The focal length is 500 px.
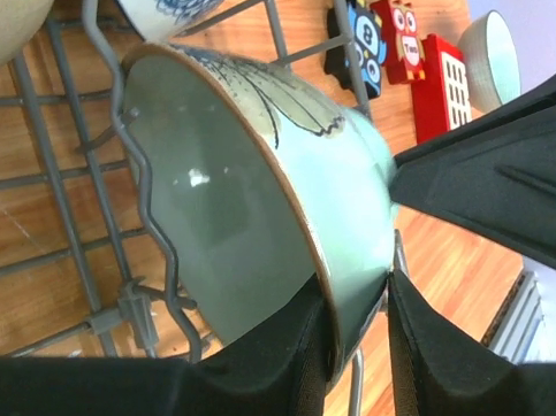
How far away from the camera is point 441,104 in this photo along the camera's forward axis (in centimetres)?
43.2

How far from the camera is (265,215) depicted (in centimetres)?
17.3

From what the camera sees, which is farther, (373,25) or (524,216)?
(373,25)

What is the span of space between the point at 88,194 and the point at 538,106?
0.178 metres

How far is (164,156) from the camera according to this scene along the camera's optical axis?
6.82 inches

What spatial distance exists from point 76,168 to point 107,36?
0.195 feet

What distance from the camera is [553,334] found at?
2.356ft

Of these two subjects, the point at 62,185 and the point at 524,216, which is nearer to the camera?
the point at 524,216

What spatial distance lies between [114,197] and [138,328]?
5.6 centimetres

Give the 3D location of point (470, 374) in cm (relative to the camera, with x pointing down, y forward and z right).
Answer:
(2.4, 6.8, 2.8)

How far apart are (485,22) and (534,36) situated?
189 mm

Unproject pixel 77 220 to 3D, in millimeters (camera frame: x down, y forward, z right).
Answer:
(5, 211, -77)

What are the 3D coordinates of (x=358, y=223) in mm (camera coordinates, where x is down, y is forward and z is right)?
(4, 120, 20)

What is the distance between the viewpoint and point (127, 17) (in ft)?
0.554

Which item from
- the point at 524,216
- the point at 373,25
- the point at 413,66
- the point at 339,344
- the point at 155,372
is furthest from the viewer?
the point at 413,66

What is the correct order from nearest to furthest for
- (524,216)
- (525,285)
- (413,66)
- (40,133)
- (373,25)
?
(524,216) < (40,133) < (373,25) < (413,66) < (525,285)

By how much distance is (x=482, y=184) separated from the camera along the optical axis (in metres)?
0.149

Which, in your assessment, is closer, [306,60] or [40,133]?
[40,133]

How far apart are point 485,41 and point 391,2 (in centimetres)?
11.8

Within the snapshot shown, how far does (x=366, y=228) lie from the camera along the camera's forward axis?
0.122 meters

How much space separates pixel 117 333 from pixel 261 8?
0.204 meters

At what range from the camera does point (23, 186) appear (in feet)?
0.650

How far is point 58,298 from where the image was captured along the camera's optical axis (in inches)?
7.95
